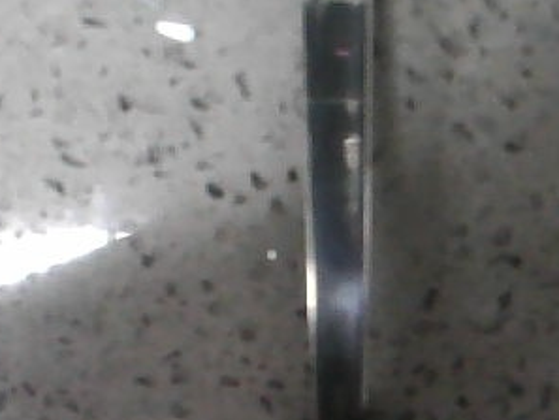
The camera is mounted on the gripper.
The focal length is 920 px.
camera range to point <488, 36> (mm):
110
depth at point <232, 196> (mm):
114
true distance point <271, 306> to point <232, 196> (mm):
15
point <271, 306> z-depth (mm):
117
